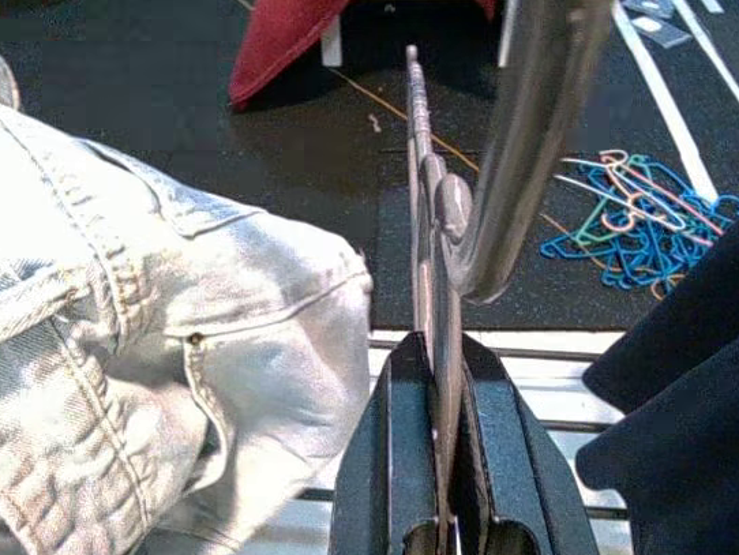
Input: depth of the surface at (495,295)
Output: Maybe 2.5 inches.
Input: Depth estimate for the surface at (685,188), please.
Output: I'd estimate 45.5 inches.
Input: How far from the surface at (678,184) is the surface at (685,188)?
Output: Approximately 0.7 inches.
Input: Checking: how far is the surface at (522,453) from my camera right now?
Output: It's roughly 2.9 inches from the lens.
